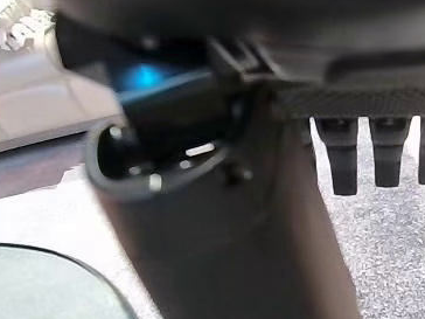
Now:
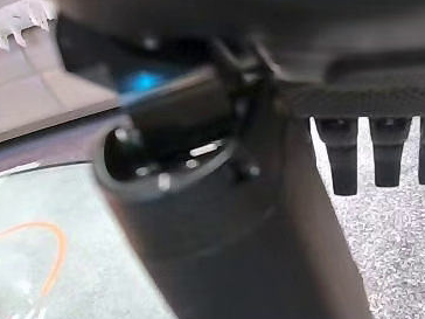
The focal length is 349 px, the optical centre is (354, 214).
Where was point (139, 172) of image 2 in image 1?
on the gripper
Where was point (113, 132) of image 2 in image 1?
on the gripper
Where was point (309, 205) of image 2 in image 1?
on the gripper
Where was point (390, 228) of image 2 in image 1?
hidden
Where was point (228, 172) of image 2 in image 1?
on the gripper
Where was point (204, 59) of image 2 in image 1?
on the gripper
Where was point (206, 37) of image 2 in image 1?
on the gripper
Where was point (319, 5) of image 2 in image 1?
on the gripper
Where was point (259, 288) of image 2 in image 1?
on the gripper
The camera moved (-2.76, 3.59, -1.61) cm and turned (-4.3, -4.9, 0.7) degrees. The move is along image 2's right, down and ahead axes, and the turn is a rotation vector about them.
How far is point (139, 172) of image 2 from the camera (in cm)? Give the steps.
In image 1: it moves with the camera, so can't triangulate
Estimated depth ≈ 5.4 cm
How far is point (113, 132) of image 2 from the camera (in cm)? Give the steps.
In image 1: it moves with the camera, so can't triangulate
Estimated depth ≈ 5.4 cm
